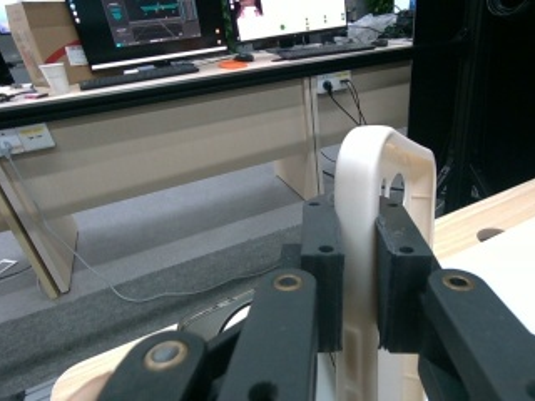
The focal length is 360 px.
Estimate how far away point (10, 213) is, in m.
1.324
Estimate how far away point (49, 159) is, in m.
1.316
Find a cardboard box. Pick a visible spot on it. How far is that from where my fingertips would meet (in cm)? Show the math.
Where the fingertips would meet: at (351, 225), depth ≈ 11.4 cm
Cardboard box: at (44, 32), depth ≈ 142.2 cm
Ahead = object depth - fingertip depth = 142.2 - 11.4 = 130.8 cm
Right of the fingertips ≈ -110.2 cm
Down from the fingertips ≈ -67.5 cm
Distance = √(ahead² + right² + down²) = √(130.8² + (-110.2)² + (-67.5)²) = 183.9 cm
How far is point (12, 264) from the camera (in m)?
1.750
